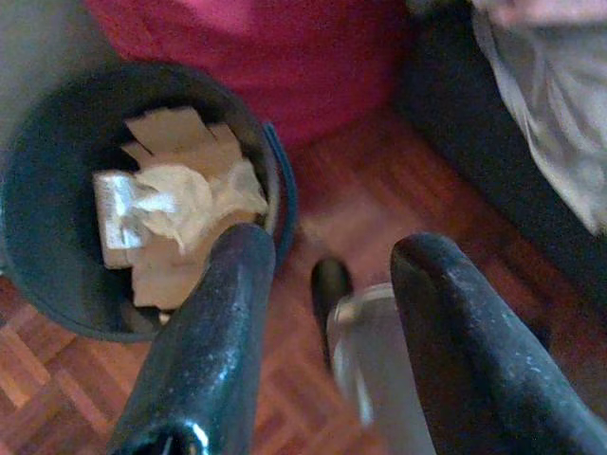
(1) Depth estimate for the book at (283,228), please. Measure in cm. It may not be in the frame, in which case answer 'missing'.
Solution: missing
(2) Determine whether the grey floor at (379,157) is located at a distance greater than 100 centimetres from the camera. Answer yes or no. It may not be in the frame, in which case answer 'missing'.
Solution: missing
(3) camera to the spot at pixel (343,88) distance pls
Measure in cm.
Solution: around 57.0 centimetres
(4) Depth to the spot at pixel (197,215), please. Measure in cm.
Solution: around 52.7 centimetres
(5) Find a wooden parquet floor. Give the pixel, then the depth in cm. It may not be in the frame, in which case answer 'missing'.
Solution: (360,209), 67.3 centimetres
